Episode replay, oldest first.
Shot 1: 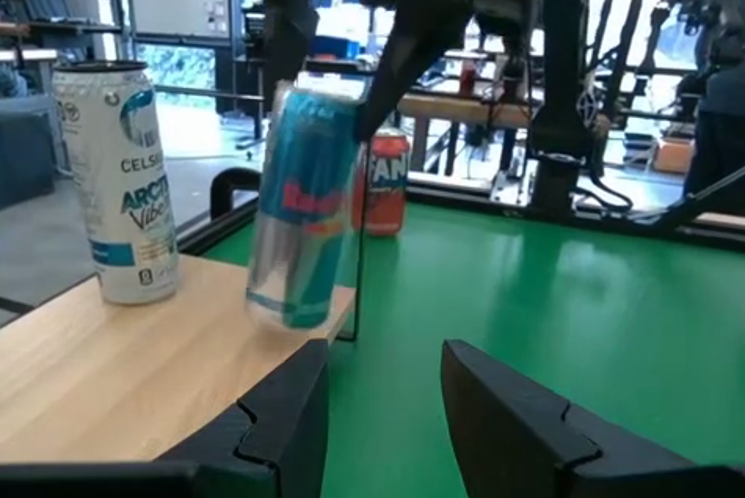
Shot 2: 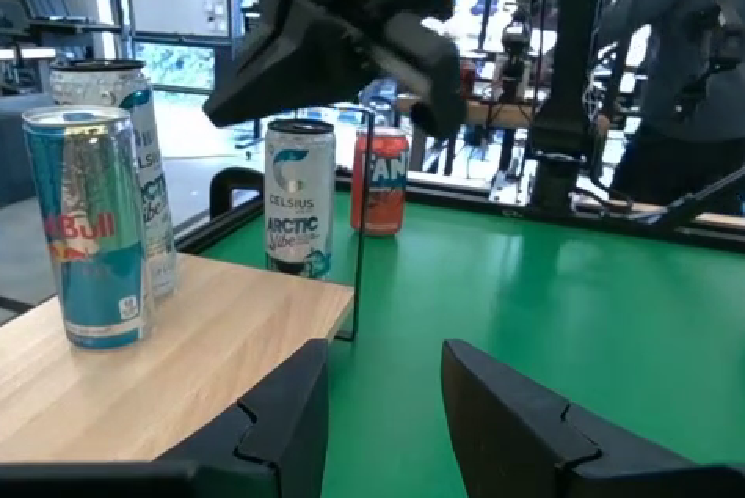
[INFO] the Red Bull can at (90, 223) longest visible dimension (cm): 14.2
